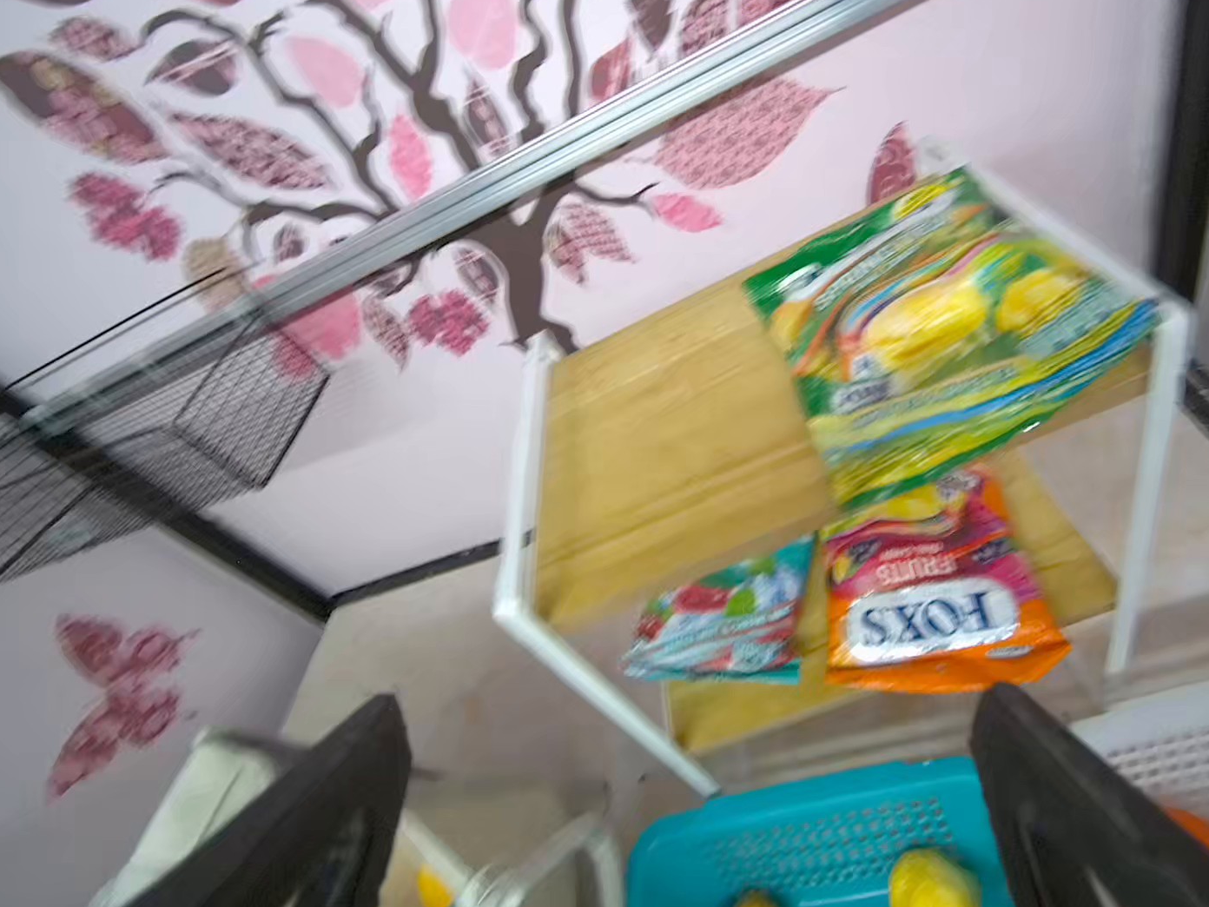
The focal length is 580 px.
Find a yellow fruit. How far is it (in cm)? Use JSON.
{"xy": [931, 887], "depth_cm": 35.9}
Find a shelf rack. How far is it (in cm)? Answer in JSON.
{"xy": [670, 479], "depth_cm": 29.5}
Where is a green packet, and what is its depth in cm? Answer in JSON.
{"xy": [936, 319], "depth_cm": 25.1}
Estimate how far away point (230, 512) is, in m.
0.804
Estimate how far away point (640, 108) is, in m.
0.471
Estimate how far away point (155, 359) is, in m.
0.602
